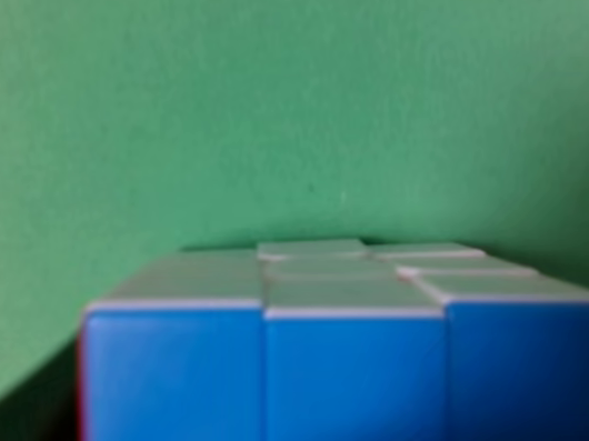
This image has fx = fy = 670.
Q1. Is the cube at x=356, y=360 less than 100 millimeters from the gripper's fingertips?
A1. Yes

